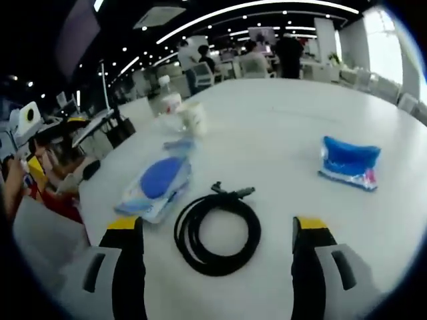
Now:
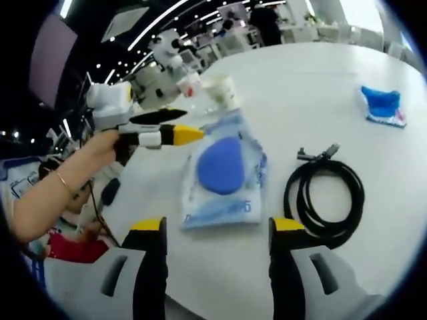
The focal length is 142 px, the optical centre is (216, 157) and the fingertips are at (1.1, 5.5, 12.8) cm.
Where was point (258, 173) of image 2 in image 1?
[174, 191]
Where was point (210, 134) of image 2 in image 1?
[168, 150]
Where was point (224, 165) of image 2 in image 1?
[160, 177]
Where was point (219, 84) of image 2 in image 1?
[187, 110]
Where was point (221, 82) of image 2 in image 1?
[189, 109]
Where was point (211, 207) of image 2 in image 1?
[136, 202]
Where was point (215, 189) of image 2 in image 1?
[145, 192]
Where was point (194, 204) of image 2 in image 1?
[130, 196]
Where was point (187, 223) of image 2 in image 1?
[120, 206]
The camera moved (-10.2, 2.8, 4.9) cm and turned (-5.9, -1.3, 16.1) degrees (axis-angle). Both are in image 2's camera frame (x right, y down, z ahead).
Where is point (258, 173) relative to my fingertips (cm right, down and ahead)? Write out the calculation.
Match in image 1: (174, 191)
Lens distortion: small
With the camera's turn undone = (174, 191) rotated by (5.9, 1.3, -16.1) degrees = (187, 185)
Parallax in x = 187 - 258 = -71 px
Pixels from centre = 187 - 216 = -29 px
Depth = (focal length * move right - pixels from centre * move ahead) / parallax = (142 * (-10.2) - (-29) * 4.9) / (-71) = (-1448.4 - (-142.1)) / (-71) = -1306.3 / (-71) = 18.4 cm
Right of the camera: about 5.7 cm
Down from the camera: about 2.2 cm
From the fingertips = (right, down, depth) - fingertips = (5.7, 2.2, 18.4) - (1.1, 5.5, 12.8) = (4.6, -3.3, 5.6) cm
Is that point where the fingertips would close? no
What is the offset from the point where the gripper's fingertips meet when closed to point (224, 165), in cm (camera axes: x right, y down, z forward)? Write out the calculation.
Match in image 1: (160, 177)
Lens distortion: too large to triangulate
Estimated depth: about 20.8 cm
Right of the camera = (x - centre x) * depth / focal length = (224 - 216) * 20.8 / 142 = 1.2 cm
Down from the camera = (y - centre y) * depth / focal length = (165 - 157) * 20.8 / 142 = 1.2 cm
From the fingertips = (right, down, depth) - fingertips = (1.2, 1.2, 20.8) - (1.1, 5.5, 12.8) = (0.1, -4.3, 8.0) cm
Is that point where the fingertips would close? no
